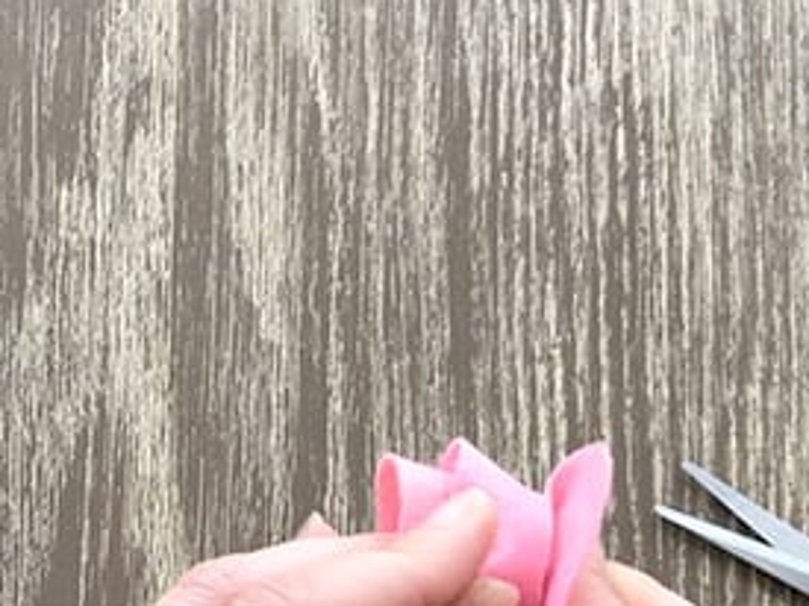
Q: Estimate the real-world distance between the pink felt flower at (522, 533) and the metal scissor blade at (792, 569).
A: The distance is about 12.1 cm.
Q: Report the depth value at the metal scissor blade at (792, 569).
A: 55.2 cm.
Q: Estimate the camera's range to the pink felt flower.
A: The pink felt flower sits about 45.9 cm away.
